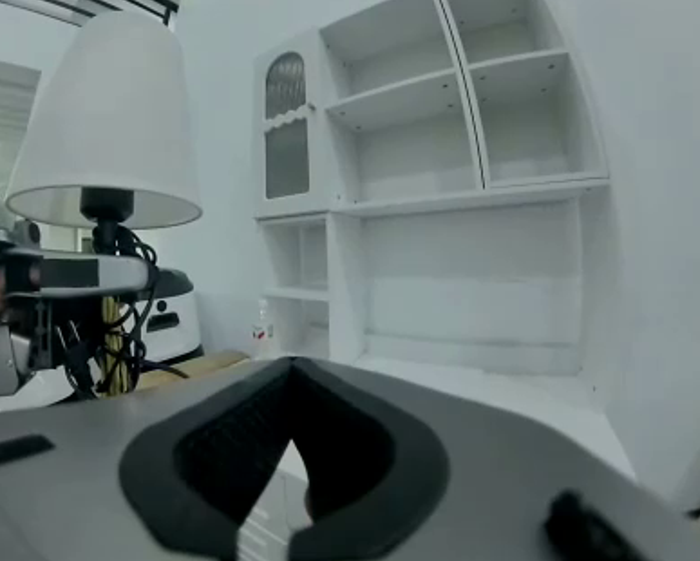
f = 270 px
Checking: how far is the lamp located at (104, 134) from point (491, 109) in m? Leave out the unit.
0.993
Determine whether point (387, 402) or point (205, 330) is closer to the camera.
point (387, 402)
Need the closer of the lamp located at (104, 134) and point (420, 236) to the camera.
lamp located at (104, 134)
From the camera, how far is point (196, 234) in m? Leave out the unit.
1.423
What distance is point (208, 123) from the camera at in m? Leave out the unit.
1.307
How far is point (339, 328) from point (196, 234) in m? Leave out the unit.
1.112
